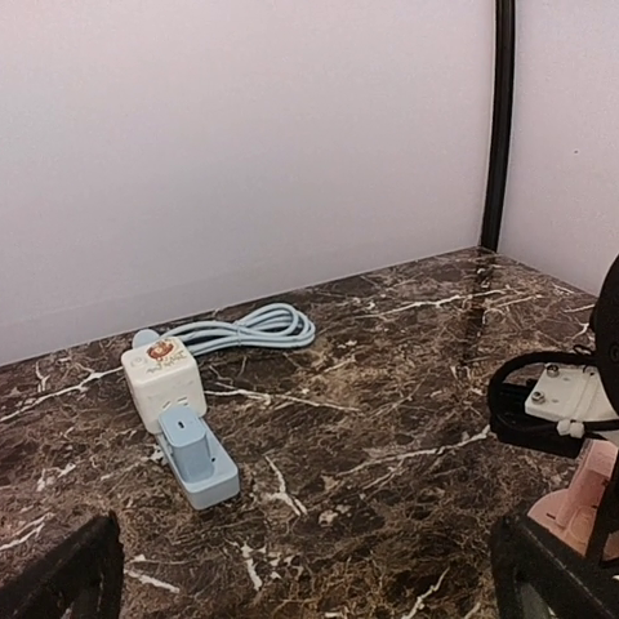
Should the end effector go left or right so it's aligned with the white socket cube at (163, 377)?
left
